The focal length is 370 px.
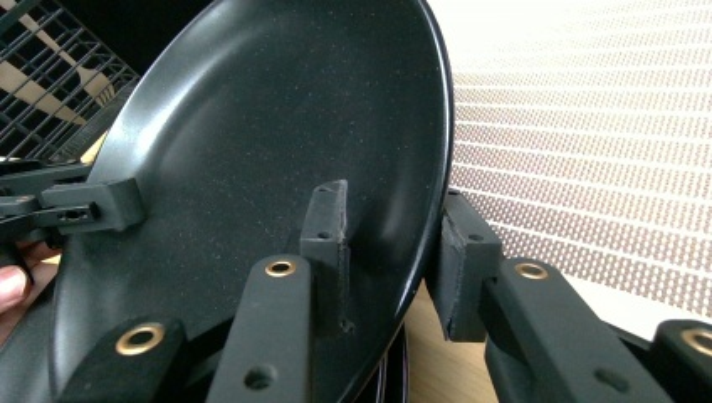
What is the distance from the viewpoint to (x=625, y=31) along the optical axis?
17.0 cm

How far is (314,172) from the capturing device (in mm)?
138

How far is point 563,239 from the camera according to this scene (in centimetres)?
13.0

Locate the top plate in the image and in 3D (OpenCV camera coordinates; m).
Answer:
[252,143], at (-0.049, -0.028, 0.175)

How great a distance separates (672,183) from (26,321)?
29.0 cm

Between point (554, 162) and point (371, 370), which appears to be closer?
point (371, 370)

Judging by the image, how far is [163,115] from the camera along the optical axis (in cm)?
21.4

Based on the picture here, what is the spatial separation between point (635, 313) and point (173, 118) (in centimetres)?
23.2

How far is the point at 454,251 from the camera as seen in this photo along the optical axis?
0.245ft

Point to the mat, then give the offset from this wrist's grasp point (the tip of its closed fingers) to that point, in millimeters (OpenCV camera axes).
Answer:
[586,126], offset (87, -37, 38)

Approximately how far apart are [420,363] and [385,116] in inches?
3.38

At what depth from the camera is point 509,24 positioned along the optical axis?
21.1 cm

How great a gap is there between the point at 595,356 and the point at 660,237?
0.094 m

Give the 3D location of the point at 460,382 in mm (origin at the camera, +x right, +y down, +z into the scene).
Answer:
(35, 59, 119)

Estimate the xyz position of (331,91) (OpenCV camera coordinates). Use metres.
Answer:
(-0.010, -0.045, 0.151)

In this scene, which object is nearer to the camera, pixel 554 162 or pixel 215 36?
pixel 554 162

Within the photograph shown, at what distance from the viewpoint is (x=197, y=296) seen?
14.8 cm

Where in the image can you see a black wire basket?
(51,68)

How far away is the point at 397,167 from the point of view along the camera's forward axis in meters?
0.100

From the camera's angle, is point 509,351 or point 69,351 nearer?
point 509,351
